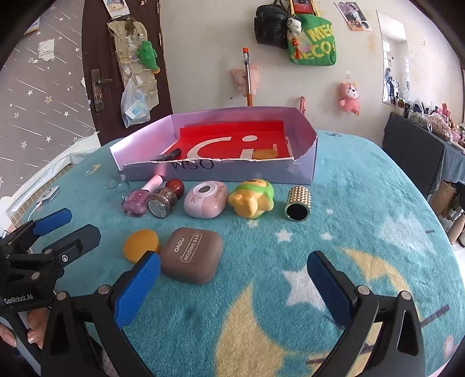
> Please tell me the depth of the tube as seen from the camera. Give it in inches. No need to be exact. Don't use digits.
Six inches
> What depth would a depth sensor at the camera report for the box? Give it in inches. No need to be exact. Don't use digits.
Eight inches
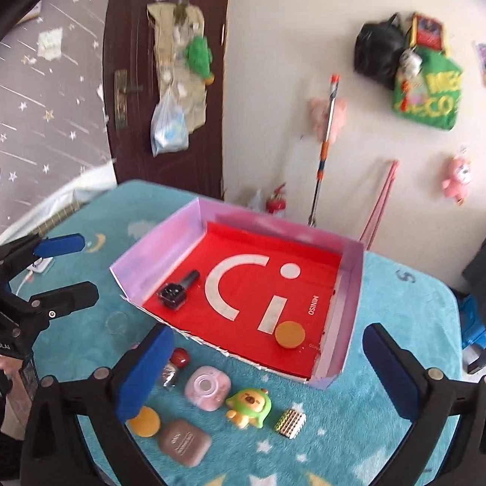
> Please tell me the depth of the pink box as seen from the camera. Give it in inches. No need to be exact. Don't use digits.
Fourteen inches
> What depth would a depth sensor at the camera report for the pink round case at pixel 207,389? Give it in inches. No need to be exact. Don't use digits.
Eight inches
